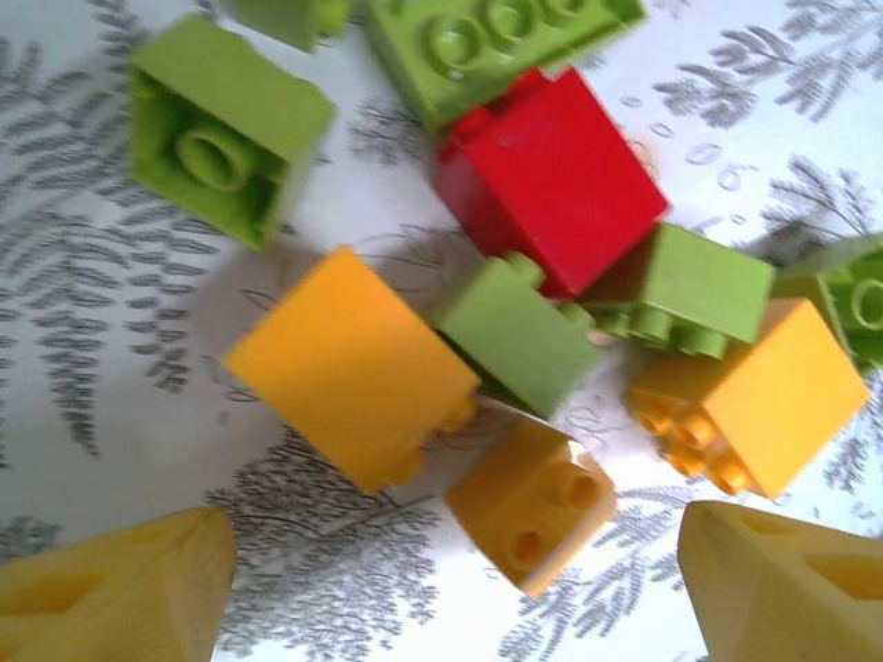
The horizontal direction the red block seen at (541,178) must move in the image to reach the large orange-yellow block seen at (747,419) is right.
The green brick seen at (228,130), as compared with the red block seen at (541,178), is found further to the left in the image.
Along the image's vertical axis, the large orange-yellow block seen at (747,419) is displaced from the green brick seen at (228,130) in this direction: down.
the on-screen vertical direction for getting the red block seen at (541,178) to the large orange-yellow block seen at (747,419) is down
